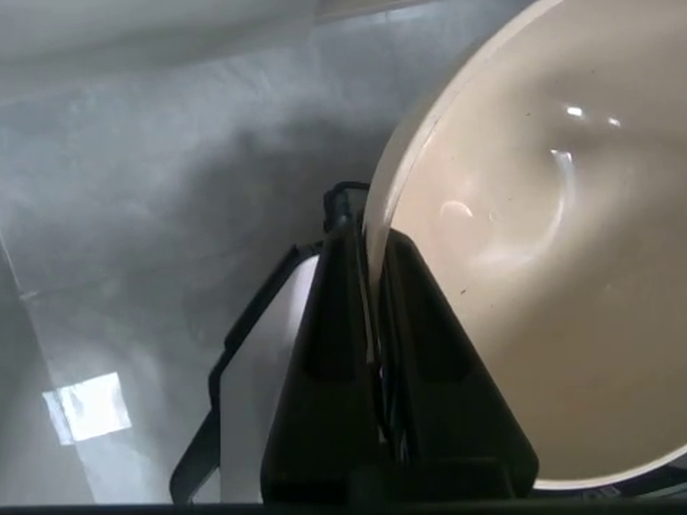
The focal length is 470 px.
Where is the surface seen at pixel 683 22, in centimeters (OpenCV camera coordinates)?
(8.5, -5.9, 11.8)

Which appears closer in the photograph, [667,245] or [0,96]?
[667,245]

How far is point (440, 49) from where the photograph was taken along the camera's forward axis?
63.4cm

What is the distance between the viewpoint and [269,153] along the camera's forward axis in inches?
24.52

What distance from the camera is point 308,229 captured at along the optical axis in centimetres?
65.2

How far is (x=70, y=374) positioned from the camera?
2.103 feet

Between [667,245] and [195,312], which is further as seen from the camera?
[195,312]

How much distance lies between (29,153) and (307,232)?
36.5 cm

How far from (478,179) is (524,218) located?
0.023 meters

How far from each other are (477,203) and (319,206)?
508 mm

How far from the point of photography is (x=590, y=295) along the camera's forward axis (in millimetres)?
159

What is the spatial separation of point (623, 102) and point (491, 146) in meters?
0.041

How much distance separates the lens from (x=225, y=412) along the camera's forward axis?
0.447m

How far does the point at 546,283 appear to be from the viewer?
0.526ft

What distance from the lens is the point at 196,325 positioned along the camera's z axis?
0.653 metres

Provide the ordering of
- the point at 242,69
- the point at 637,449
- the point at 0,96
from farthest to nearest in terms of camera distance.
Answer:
the point at 242,69 > the point at 0,96 > the point at 637,449

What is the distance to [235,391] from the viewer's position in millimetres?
441

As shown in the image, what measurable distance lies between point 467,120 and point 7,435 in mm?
630

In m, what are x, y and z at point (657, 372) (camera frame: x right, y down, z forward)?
(0.098, 0.036, 0.145)

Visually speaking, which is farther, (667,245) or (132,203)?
(132,203)

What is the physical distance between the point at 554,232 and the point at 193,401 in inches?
24.81

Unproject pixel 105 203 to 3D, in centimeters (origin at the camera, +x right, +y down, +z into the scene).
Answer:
(-31.2, -7.0, 60.1)

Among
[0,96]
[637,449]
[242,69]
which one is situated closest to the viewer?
[637,449]
